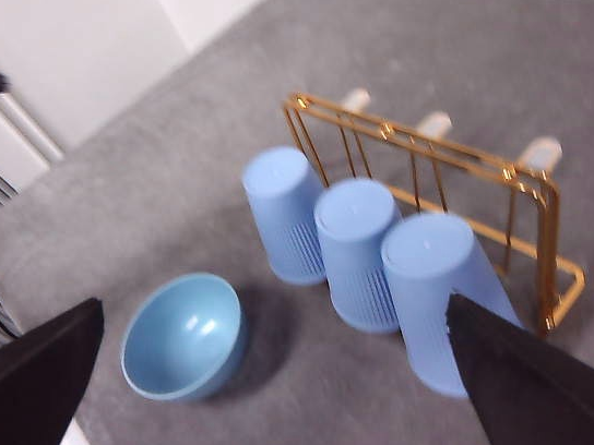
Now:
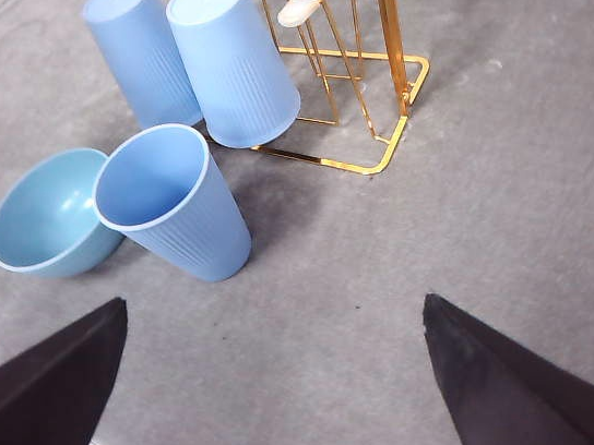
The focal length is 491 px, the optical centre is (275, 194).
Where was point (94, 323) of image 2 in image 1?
on the gripper
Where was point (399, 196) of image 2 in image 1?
hidden
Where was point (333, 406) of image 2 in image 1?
out of view
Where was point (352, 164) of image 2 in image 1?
hidden
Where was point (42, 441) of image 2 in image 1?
on the gripper
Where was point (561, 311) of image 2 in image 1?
out of view
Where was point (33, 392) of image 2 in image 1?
on the gripper
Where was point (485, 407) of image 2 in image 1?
on the gripper
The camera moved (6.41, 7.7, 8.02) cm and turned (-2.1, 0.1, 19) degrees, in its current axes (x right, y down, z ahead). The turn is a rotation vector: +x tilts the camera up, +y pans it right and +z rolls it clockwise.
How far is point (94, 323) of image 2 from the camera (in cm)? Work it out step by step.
Match in image 1: it moves with the camera, so can't triangulate
Depth ≈ 10.6 cm
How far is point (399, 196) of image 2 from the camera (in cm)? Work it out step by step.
Match in image 1: hidden, so can't triangulate
Depth ≈ 34.2 cm
